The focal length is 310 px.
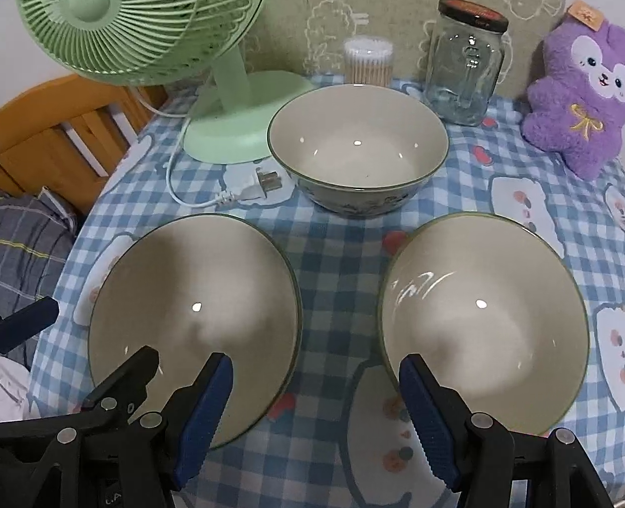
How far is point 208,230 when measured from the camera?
16.6 cm

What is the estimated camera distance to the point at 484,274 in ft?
0.539

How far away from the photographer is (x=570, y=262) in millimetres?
209

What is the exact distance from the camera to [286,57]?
356 mm

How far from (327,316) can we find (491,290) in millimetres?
110

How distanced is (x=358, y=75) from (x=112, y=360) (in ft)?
1.114

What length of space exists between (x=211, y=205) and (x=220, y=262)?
116mm

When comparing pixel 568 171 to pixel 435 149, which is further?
pixel 568 171

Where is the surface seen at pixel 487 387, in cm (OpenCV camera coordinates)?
(10.5, 7.8, 15.0)

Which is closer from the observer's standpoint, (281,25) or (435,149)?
(435,149)

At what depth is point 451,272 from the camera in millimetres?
164

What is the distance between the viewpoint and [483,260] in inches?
6.38

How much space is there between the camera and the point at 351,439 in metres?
0.164

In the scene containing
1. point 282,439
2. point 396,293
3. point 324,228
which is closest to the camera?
point 396,293

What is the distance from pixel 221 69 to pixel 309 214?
18.2cm

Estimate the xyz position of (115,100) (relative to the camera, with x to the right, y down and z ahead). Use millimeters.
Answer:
(-321, -260, 382)

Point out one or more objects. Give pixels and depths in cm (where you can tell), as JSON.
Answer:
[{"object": "purple plush", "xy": [582, 92]}, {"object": "jar", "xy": [465, 62], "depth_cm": 22.5}, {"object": "back bowl", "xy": [358, 147], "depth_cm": 24.3}, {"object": "checked worktop", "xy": [332, 287], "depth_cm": 21.8}, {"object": "fan", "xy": [143, 7]}]

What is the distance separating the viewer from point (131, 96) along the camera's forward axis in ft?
1.225
